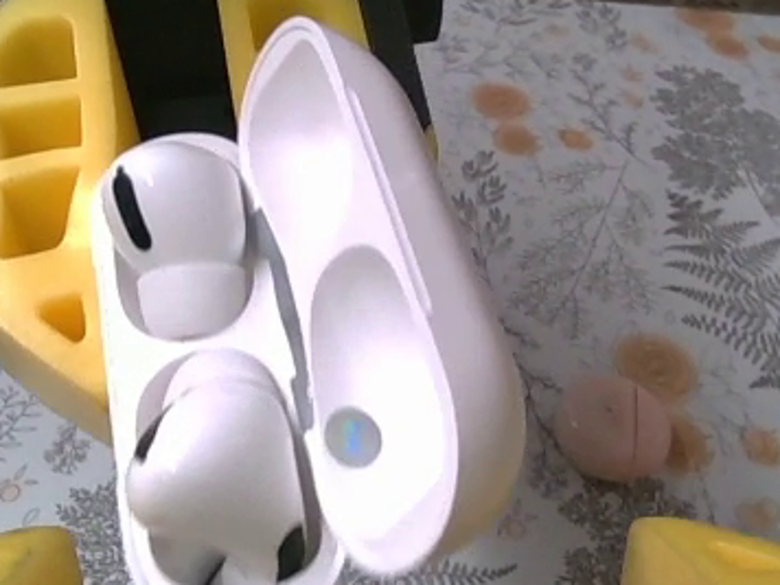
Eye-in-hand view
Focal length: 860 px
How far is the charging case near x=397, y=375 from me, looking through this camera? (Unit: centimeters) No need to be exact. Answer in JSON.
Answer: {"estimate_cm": 8}
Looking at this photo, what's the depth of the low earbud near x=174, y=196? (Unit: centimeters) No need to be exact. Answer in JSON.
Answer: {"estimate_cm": 9}
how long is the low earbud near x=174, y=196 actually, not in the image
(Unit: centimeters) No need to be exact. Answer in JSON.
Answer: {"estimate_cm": 2}
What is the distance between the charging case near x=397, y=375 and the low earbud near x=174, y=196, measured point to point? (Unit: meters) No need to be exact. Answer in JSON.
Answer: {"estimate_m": 0.03}
